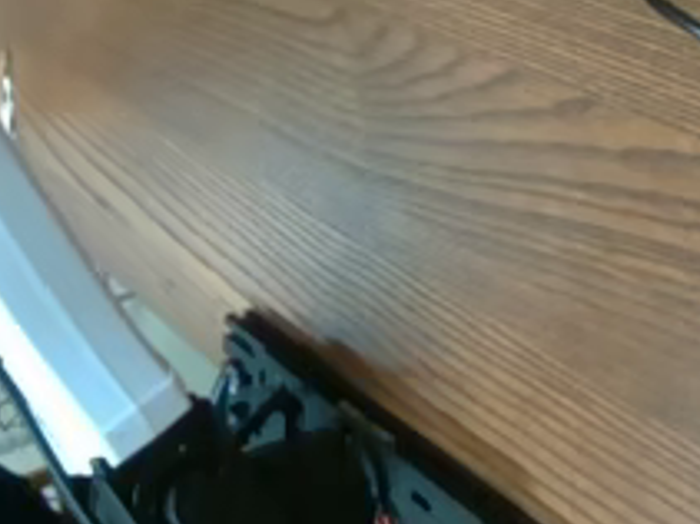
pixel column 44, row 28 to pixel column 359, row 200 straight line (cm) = 42.3
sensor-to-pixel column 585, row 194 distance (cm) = 45.8
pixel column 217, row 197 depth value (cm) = 71.4
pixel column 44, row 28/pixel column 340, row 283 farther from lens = pixel column 44, row 28
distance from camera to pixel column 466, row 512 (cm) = 52.3
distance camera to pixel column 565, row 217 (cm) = 47.0
